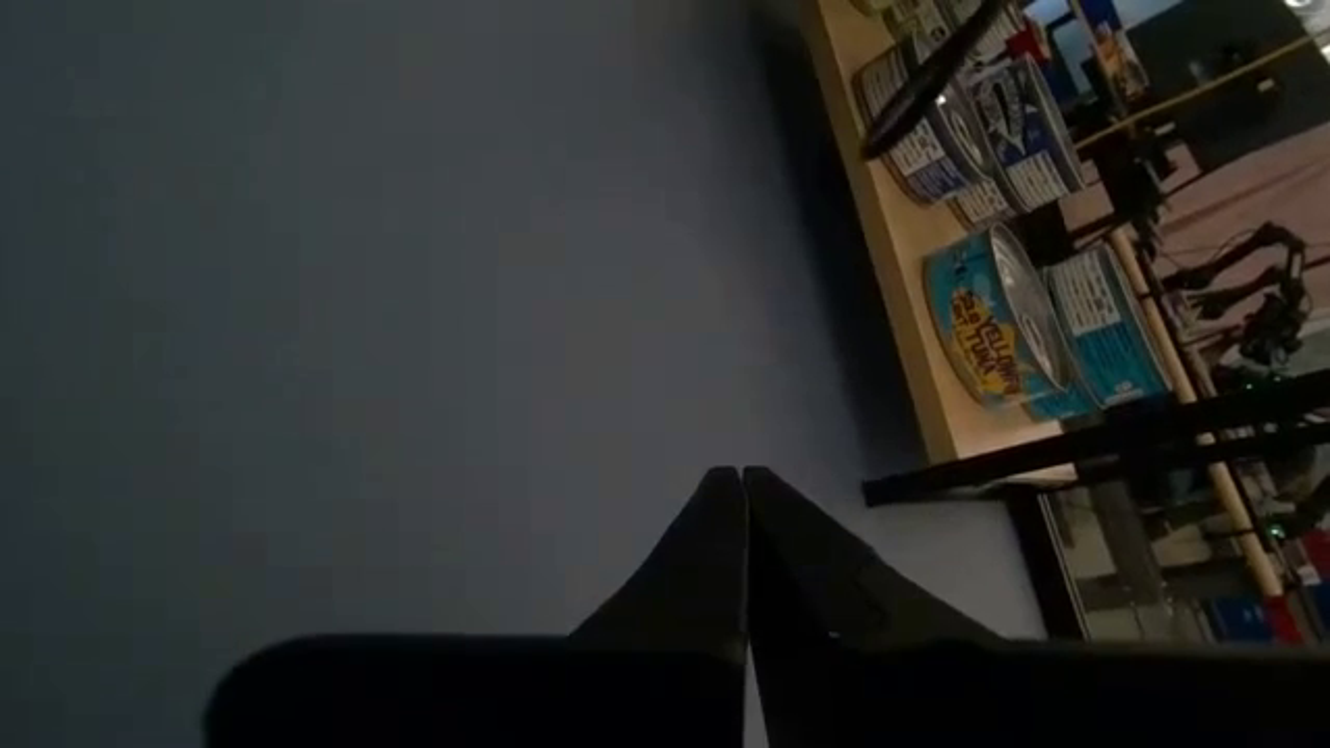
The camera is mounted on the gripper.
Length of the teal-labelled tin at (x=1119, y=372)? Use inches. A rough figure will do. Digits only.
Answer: 3
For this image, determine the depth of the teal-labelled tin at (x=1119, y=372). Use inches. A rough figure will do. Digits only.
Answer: 13
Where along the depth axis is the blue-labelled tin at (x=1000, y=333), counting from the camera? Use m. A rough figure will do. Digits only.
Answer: 0.29
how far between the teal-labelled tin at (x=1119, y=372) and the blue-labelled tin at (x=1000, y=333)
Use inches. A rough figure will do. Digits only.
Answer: 4
